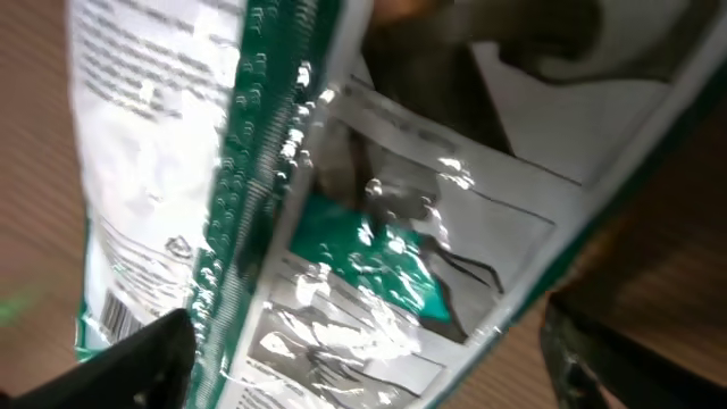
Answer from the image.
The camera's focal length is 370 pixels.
- Determine how far the end effector tips are from the barcode. Round it.
- 0.10 meters in a straight line.
